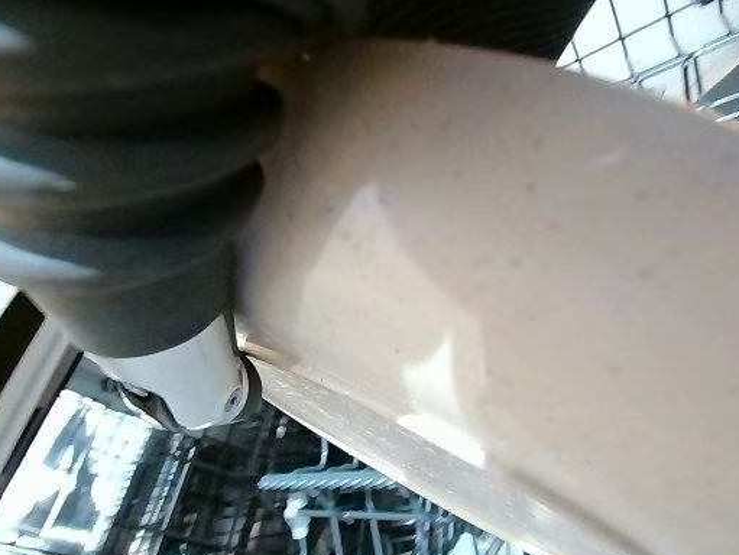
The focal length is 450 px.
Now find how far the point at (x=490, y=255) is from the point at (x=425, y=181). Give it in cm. ~1.3 cm
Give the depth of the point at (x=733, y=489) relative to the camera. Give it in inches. ~2.5 in
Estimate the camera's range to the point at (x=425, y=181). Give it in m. ~0.064 m
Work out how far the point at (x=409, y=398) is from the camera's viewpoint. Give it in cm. ~7.5 cm
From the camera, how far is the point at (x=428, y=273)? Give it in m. ~0.067 m
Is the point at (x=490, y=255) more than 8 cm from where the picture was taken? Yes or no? no
